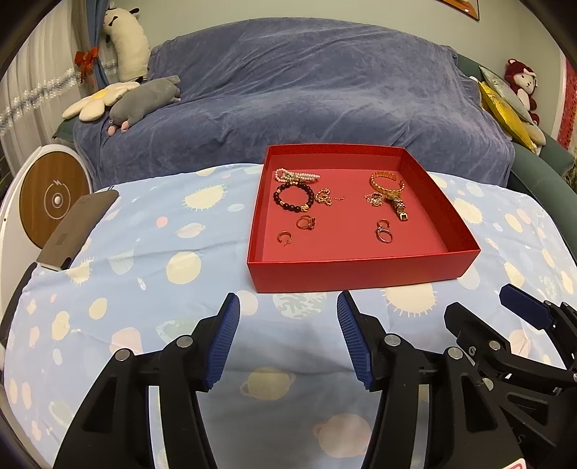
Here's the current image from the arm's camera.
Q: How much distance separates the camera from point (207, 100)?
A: Roughly 849 millimetres.
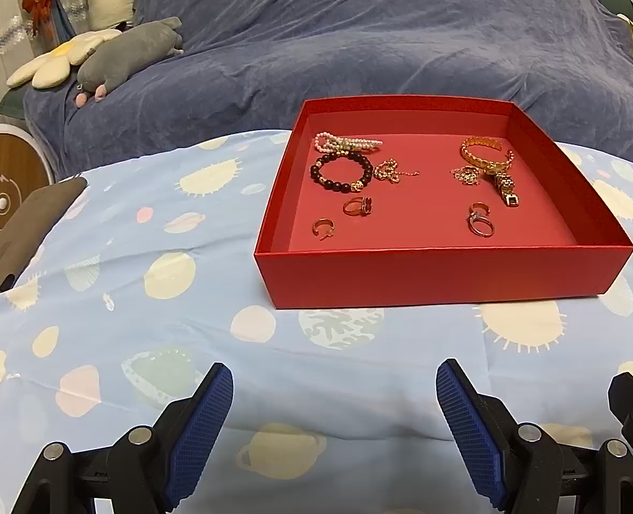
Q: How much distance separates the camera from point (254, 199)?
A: Roughly 294 millimetres.
